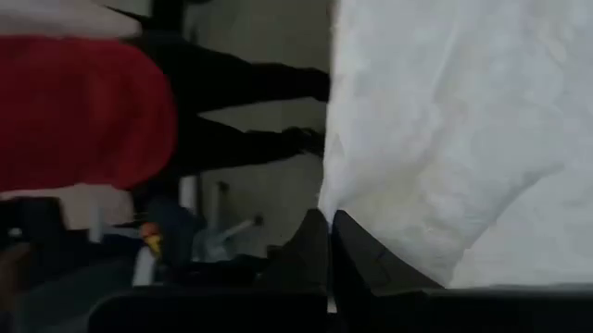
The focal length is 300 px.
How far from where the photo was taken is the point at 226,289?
35mm

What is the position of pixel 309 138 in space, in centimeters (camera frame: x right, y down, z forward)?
(5.6, -14.1, 142.3)

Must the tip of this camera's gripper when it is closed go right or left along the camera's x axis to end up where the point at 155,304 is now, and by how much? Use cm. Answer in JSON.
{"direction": "left", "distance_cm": 2.7}

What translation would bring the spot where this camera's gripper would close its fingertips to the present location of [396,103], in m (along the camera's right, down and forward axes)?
(0.047, -0.057, 0.066)

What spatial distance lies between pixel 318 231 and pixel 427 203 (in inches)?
4.61

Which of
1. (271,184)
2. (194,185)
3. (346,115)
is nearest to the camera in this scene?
(346,115)

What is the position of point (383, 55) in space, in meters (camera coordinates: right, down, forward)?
(0.049, -0.066, 0.174)

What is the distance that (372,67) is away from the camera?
173 millimetres

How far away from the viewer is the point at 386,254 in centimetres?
7.1

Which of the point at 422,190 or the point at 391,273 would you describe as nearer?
the point at 391,273

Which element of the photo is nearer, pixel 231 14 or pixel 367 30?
pixel 367 30

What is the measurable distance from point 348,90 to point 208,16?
7.852 ft

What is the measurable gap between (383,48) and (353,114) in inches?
1.75

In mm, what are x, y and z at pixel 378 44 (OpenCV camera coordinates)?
(47, -72, 174)

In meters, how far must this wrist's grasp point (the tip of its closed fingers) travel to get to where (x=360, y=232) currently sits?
0.03

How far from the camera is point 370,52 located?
0.17 metres

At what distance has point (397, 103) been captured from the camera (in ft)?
0.58

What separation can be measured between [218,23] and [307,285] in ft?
7.80

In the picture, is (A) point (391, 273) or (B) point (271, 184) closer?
(A) point (391, 273)

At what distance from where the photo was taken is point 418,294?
0.04 metres

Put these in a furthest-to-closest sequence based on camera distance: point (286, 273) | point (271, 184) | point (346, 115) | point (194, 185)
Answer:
point (194, 185)
point (271, 184)
point (346, 115)
point (286, 273)

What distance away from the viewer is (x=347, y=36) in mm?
171

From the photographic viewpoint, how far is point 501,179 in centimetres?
17.7

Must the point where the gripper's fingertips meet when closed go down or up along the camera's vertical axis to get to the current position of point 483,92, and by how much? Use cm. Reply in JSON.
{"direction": "up", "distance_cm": 6.5}

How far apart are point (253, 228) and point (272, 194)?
290 millimetres

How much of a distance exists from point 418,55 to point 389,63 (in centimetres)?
1.9

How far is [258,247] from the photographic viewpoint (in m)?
1.88
